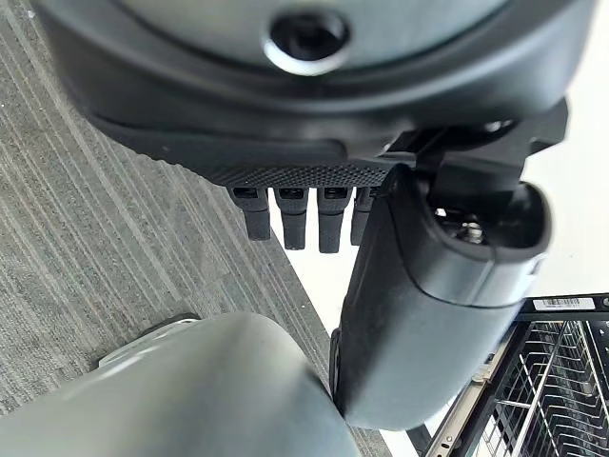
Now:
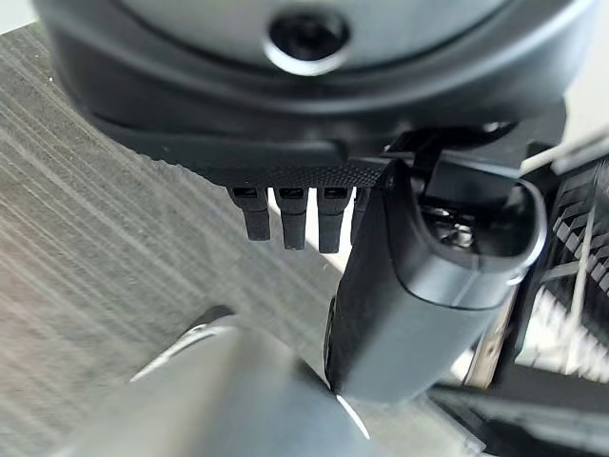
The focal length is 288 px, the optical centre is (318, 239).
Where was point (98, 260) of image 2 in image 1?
[90, 231]
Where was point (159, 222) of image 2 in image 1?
[164, 214]
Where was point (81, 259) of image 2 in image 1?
[74, 224]
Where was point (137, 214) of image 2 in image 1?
[146, 199]
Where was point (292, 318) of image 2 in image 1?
hidden
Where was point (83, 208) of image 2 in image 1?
[96, 176]
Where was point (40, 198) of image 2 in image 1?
[58, 152]
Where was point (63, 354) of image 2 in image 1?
[15, 314]
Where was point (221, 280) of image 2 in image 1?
[202, 288]
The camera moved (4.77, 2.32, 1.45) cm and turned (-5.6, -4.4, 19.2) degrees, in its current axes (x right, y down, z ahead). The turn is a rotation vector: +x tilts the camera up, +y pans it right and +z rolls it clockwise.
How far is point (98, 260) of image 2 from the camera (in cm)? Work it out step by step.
In image 1: (90, 231)
Lens distortion: small
With the camera's turn undone = (90, 231) rotated by (5.6, 4.4, -19.2) degrees = (129, 272)
Disparity in x = 129 - 98 = 31 px
Pixels from centre = 129 - 318 = -189 px
Depth = (focal length * move right - pixels from centre * move ahead) / disparity = (288 * 4.77 - (-189) * 1.45) / 31 = (1373.76 - (-274.05)) / 31 = 1647.81 / 31 = 53.2 cm
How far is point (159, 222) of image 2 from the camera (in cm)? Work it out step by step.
In image 1: (164, 214)
Lens distortion: small
With the camera's turn undone = (164, 214) rotated by (5.6, 4.4, -19.2) degrees = (186, 234)
Disparity in x = 186 - 159 = 27 px
Pixels from centre = 186 - 318 = -132 px
Depth = (focal length * move right - pixels from centre * move ahead) / disparity = (288 * 4.77 - (-132) * 1.45) / 27 = (1373.76 - (-191.4)) / 27 = 1565.16 / 27 = 58.0 cm
